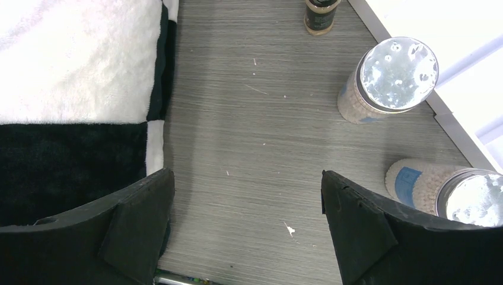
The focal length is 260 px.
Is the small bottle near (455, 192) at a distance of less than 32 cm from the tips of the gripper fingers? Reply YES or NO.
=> YES
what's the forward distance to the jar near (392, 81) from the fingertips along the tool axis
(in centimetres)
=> 8.0
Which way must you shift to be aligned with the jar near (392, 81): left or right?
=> right
